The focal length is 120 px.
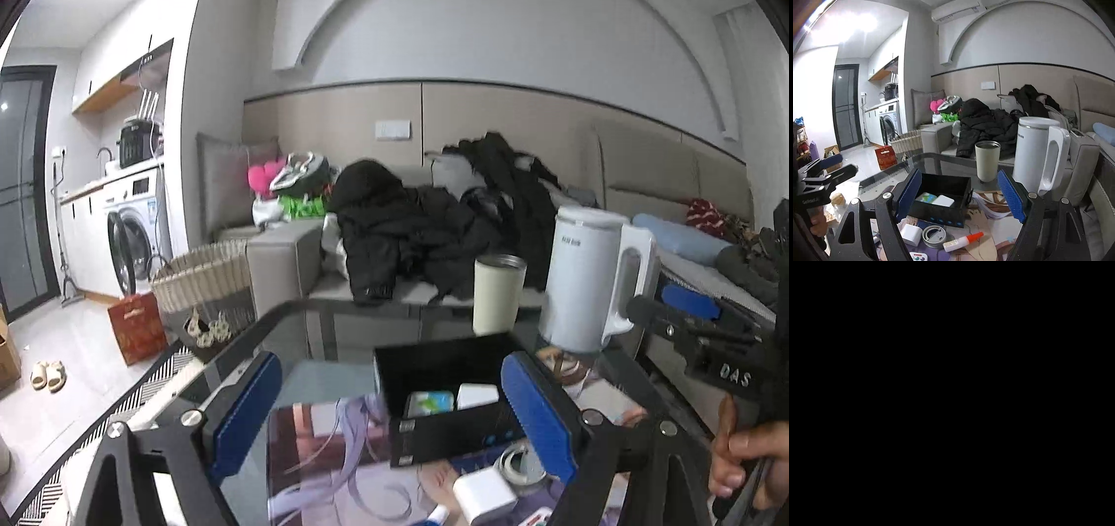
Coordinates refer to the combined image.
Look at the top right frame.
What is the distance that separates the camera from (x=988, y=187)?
37.5 centimetres

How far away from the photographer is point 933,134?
92.2 centimetres

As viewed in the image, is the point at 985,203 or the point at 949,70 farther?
the point at 949,70

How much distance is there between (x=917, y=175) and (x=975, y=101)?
112.7cm

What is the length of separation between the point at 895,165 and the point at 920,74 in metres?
1.442

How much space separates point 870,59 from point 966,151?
3.368 meters

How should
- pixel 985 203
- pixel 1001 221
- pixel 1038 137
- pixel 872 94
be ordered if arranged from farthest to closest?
pixel 872 94
pixel 985 203
pixel 1038 137
pixel 1001 221

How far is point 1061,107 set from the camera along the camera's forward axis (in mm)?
966

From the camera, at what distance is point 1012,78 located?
3.884 feet

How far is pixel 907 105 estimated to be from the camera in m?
1.422

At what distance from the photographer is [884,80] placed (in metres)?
2.442

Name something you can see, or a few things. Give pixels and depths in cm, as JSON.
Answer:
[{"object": "box", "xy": [941, 216], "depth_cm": 22.8}, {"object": "tabletop", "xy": [934, 158], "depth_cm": 67.6}, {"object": "kettle", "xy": [1032, 154], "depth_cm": 28.2}, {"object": "green-white pack", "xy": [927, 197], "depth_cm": 30.9}, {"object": "white case", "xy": [944, 201], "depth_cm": 28.9}, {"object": "cup", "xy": [987, 162], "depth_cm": 38.1}]

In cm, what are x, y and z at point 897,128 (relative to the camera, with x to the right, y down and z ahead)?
(-83.4, -15.0, 149.9)

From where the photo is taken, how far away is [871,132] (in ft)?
7.509

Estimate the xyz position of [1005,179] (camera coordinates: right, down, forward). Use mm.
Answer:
(38, 34, 96)

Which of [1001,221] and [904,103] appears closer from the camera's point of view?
[1001,221]

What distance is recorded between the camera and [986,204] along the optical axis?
11.84 inches

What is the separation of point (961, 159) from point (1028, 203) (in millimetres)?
549
